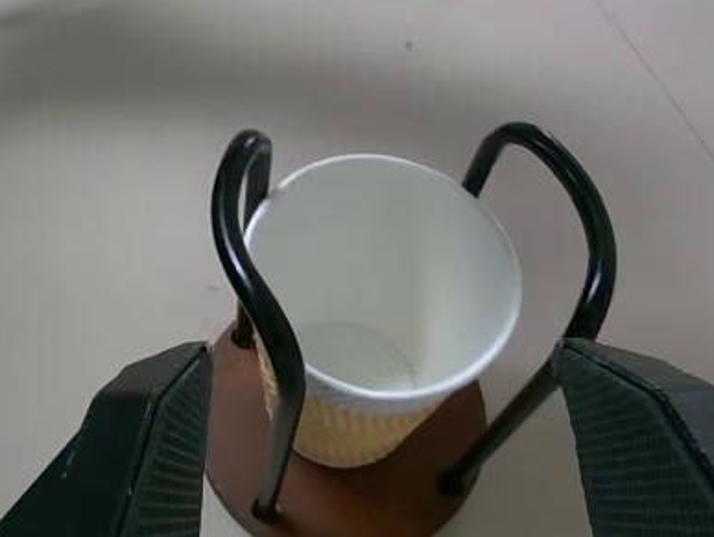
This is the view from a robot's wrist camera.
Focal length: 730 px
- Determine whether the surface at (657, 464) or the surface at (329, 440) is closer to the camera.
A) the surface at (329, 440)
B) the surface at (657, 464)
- B
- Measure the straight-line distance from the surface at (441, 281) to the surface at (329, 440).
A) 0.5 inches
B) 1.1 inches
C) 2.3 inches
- C
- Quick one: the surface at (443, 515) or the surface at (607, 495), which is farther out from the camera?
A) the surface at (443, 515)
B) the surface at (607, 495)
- A
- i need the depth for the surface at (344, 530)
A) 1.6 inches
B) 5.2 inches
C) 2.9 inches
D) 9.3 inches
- D
